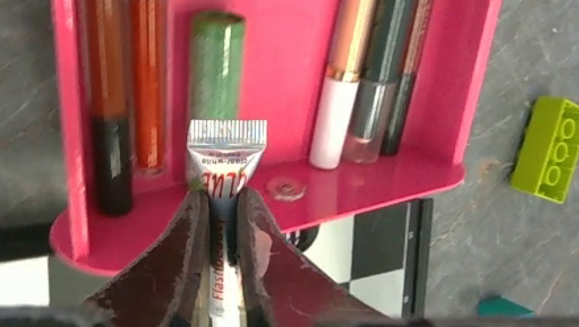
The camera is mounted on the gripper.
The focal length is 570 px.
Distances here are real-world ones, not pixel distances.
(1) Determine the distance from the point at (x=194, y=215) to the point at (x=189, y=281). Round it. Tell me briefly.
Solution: Best guess: 3 centimeters.
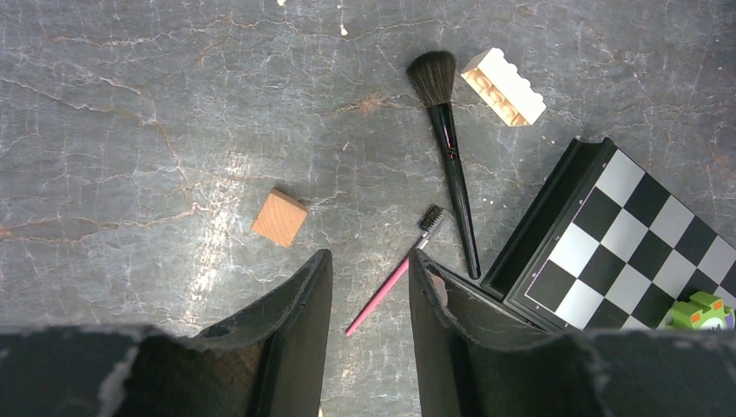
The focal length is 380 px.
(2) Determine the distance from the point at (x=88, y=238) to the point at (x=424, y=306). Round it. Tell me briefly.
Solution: Best guess: 27 centimeters.
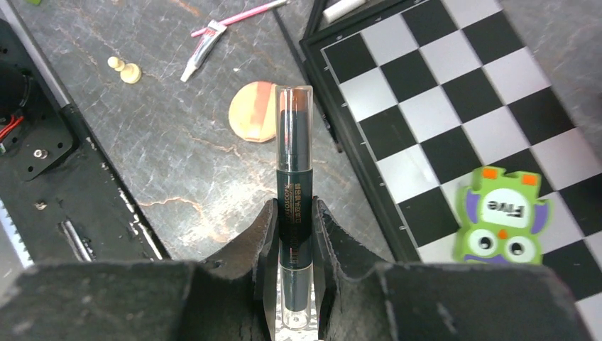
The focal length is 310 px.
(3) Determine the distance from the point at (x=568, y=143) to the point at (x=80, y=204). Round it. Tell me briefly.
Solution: Best guess: 43 centimeters.
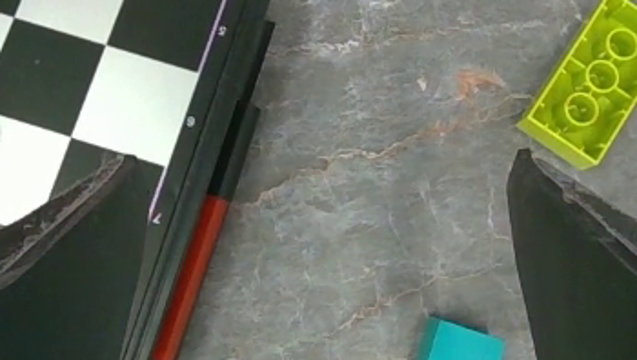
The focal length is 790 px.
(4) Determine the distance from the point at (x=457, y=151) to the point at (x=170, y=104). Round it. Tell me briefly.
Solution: Best guess: 12 centimeters.
